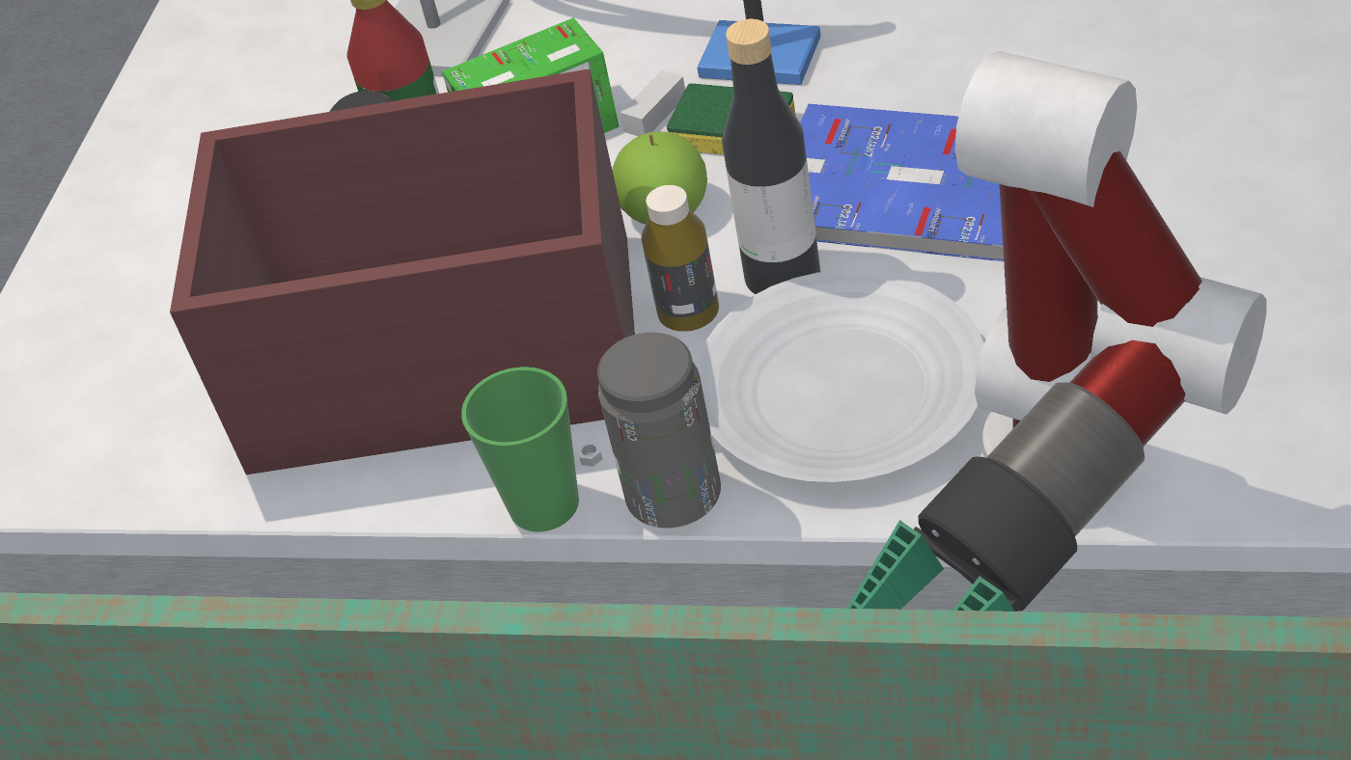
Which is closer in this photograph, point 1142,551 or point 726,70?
point 1142,551

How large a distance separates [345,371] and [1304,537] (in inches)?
26.11

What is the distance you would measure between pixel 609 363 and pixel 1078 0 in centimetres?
66.7

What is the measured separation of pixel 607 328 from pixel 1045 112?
397 mm

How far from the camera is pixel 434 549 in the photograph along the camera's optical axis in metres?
1.35

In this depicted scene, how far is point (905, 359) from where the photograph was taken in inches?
54.68

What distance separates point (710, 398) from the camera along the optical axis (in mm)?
1370

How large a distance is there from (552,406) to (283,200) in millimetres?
315

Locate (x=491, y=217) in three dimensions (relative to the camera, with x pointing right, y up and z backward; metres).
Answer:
(-0.146, 0.129, -1.495)

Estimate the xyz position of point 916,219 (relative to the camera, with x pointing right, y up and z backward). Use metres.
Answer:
(0.188, 0.126, -1.474)

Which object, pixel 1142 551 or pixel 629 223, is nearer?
pixel 1142 551

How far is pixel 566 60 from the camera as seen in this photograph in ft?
5.18

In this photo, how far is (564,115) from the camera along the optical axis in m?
1.43

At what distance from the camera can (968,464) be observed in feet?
3.60

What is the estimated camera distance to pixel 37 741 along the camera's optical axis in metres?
1.08

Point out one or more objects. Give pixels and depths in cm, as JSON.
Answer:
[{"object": "jar", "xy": [658, 429], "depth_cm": 123.6}, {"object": "cup", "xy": [535, 461], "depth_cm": 126.7}]

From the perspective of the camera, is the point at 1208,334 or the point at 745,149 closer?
the point at 1208,334

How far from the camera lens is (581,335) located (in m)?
1.33
